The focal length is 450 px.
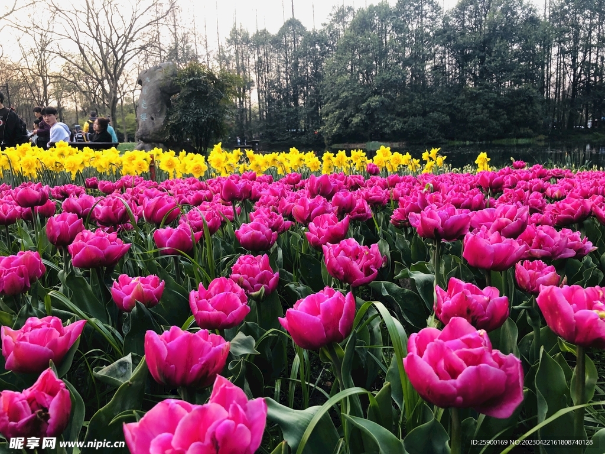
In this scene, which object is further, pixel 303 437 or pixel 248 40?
pixel 248 40

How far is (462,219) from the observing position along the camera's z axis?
3.35 feet

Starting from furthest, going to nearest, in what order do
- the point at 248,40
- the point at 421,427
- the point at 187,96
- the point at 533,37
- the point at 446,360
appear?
the point at 248,40 → the point at 533,37 → the point at 187,96 → the point at 421,427 → the point at 446,360

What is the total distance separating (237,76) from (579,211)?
56.7 feet

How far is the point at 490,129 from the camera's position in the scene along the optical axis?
26.8 m

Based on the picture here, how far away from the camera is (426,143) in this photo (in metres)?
27.1

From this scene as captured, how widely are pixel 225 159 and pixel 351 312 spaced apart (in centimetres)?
400

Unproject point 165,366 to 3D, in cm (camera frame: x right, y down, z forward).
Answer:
(-17, 17, 55)

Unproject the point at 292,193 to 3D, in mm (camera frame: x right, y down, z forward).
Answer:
(-47, -153, 2029)

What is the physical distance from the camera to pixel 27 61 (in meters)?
24.1

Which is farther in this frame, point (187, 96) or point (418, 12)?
point (418, 12)

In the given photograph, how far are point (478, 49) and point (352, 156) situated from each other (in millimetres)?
27981

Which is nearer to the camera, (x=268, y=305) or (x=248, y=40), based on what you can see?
(x=268, y=305)

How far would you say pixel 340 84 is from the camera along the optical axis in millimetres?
27562

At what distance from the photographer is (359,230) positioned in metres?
1.67

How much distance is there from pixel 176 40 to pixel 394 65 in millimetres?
13021

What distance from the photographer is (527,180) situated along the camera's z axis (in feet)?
8.30

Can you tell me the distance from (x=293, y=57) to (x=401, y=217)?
34921 millimetres

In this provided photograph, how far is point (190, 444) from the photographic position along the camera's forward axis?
0.36 metres

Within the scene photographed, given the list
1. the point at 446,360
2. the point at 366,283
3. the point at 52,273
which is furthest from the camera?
the point at 52,273

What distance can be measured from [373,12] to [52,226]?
33447mm

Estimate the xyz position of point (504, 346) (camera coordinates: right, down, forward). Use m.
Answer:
(0.37, 0.22, 0.81)

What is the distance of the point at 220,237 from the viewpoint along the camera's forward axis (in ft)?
5.74
